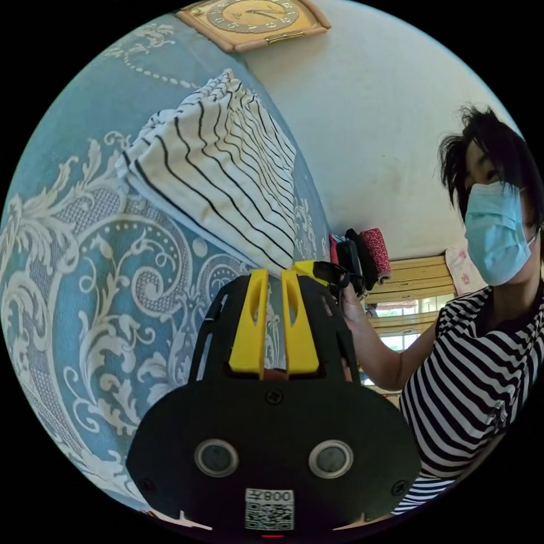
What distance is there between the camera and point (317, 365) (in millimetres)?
62

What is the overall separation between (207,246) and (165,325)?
89mm

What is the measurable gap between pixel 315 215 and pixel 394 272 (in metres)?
1.55

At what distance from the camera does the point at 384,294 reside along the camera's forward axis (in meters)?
1.60

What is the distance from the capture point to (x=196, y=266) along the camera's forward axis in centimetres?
14.4

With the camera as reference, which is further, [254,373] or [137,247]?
[137,247]

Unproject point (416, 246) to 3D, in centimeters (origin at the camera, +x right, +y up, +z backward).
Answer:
(156.3, 32.9, -131.5)

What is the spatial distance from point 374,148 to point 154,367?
1028 millimetres

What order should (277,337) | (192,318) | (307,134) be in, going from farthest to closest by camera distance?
1. (307,134)
2. (277,337)
3. (192,318)

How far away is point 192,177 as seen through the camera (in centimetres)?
11.6

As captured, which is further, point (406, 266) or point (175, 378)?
point (406, 266)

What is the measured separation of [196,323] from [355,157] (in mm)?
954

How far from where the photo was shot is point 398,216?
3.191 ft

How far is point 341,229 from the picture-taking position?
1240 mm

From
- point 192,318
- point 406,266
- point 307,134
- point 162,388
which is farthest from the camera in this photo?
point 406,266

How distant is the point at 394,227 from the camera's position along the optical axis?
1105mm

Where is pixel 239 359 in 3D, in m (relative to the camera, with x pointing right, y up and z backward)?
(-0.016, -0.037, -0.065)

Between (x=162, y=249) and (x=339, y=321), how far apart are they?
0.14 meters

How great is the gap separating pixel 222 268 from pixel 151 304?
0.288 feet

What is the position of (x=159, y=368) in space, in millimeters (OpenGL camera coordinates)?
(-90, -72, -92)

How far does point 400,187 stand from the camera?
72.1cm

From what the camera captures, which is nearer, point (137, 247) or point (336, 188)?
point (137, 247)

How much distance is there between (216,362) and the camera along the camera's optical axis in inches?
2.43
